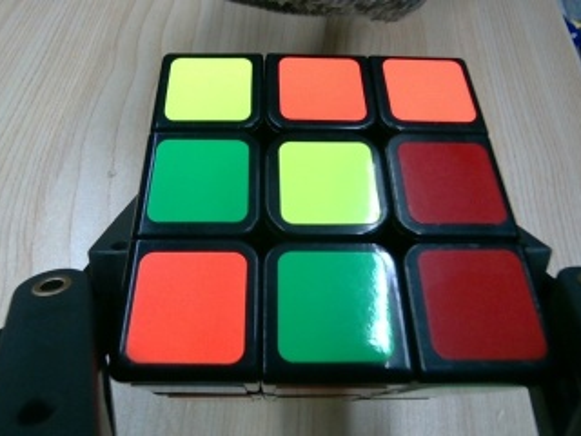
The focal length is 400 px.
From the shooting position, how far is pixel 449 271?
0.226ft

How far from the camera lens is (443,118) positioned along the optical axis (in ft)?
0.272

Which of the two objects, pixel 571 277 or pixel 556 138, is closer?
pixel 571 277

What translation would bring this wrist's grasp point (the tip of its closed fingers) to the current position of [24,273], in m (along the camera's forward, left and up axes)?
(0.044, 0.114, -0.021)

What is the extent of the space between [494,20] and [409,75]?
0.196 m

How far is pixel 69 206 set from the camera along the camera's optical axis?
0.171m

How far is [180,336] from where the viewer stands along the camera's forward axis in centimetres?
6.3

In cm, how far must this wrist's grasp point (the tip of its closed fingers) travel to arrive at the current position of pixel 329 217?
3.9

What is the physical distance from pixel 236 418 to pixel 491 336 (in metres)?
0.098

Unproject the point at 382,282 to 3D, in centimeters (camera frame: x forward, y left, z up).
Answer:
(6.8, -1.6, -1.1)

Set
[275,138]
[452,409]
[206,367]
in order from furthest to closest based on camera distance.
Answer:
[452,409]
[275,138]
[206,367]

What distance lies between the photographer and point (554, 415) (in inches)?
2.55

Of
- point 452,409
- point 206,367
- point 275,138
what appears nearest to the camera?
point 206,367

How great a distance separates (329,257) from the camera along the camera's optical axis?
7.0cm

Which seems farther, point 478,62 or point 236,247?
point 478,62

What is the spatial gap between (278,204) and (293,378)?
30mm

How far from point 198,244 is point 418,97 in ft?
0.182

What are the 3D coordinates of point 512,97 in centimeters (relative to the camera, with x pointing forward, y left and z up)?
(20.7, -11.4, 6.2)

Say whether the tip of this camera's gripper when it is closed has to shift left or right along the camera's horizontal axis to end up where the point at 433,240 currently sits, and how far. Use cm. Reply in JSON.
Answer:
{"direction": "right", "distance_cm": 2.0}

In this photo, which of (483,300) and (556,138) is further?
(556,138)

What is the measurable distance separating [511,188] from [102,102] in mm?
204

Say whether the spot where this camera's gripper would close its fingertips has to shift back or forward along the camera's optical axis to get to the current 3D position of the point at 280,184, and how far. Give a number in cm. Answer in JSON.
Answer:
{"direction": "back", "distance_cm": 3.7}

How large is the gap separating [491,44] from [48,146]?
24.4 cm

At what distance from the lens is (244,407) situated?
0.440 ft

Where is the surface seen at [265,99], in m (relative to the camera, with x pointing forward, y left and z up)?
(0.085, 0.005, 0.026)

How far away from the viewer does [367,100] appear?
84 mm

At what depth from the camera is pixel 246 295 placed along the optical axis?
66mm
